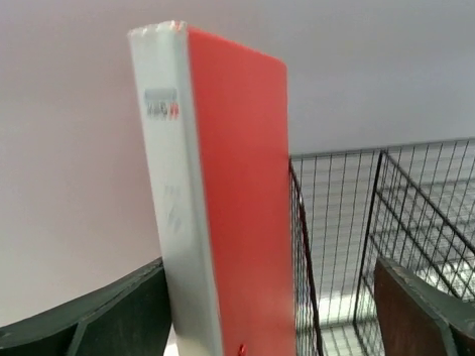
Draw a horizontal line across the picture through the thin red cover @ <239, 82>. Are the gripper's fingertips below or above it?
Below
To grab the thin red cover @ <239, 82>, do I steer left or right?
Left
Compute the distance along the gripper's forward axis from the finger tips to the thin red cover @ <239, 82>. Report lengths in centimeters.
Roughly 4.7 centimeters
